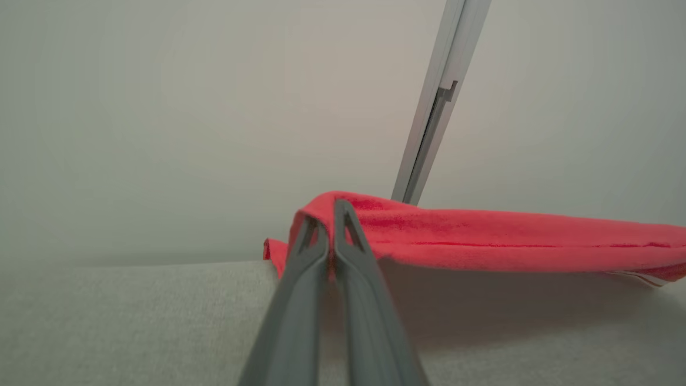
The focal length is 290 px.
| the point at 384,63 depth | 0.438 metres. |
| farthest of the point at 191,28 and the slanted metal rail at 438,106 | The slanted metal rail at 438,106. |
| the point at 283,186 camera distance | 0.508 metres. |
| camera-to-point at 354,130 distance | 0.482 metres. |
